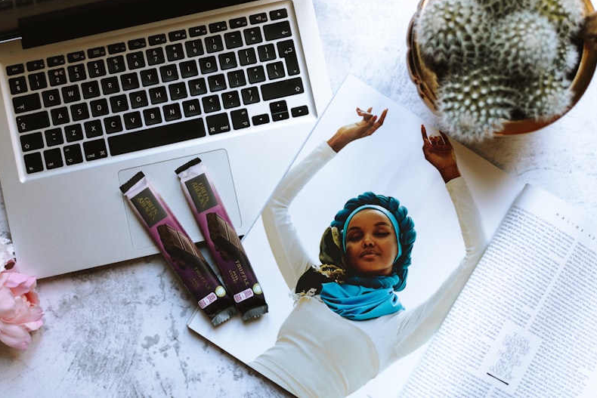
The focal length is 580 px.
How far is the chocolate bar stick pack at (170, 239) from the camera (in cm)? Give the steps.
Edges: (129, 178), (227, 320)
Actual size ≈ 20.0 cm
Size in the image = √((227 - 129)² + (320 - 178)²) = 173 px
Depth = focal length · actual size / size in the image = 580 · 20.0 / 173 = 67.1 cm
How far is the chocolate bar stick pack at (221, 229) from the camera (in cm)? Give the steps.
Edges: (187, 162), (257, 318)
Actual size ≈ 19.8 cm
Size in the image = √((257 - 187)² + (318 - 162)²) = 171 px
Depth = focal length · actual size / size in the image = 580 · 19.8 / 171 = 67.2 cm
